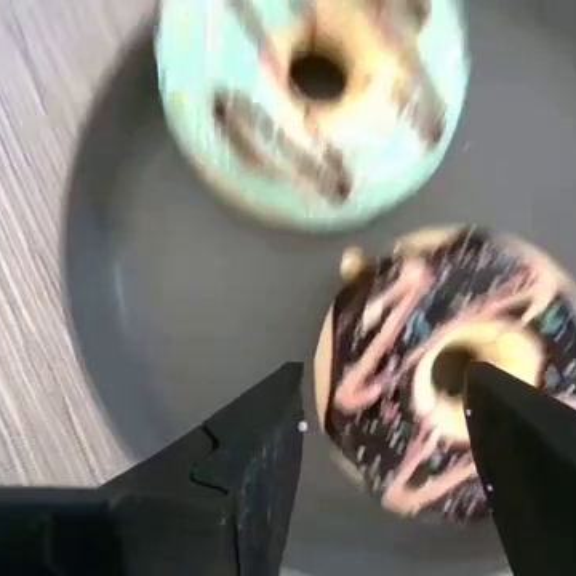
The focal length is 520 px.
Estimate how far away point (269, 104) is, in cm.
12.8
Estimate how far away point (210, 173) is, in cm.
13.2
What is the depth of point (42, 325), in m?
0.155
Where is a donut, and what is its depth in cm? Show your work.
Pixel: (311, 152)
Edges: (165, 116), (458, 116)
Size in pixels = 458 - 165 = 293 px
Physical size: about 7.7 cm
Depth = focal length * physical size / size in pixels = 520 * 7.7 / 293 = 13.7 cm
